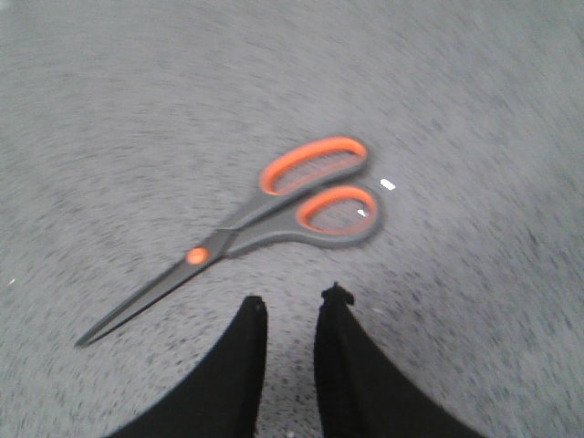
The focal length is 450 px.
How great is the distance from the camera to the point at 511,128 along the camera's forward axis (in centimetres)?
27.7

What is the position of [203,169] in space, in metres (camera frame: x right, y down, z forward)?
(-0.059, -0.021, 0.301)

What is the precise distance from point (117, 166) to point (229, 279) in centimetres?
12.5

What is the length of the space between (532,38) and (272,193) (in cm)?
21.0

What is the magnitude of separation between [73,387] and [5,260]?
10.4 cm

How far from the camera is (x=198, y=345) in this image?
0.788 feet

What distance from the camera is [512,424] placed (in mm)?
197

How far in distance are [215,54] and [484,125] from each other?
0.685ft

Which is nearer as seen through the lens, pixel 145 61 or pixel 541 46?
pixel 541 46

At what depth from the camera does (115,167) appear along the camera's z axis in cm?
31.6

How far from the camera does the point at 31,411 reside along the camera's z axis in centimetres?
23.8

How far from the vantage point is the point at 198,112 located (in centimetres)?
32.9

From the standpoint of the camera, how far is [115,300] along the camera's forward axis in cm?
26.2

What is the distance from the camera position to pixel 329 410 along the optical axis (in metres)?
0.09

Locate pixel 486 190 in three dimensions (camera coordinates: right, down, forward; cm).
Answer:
(11.1, -0.6, 25.8)

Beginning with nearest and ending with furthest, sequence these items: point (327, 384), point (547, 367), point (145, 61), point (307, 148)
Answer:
point (327, 384), point (547, 367), point (307, 148), point (145, 61)

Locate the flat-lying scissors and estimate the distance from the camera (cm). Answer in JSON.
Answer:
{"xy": [265, 224], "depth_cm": 26.5}
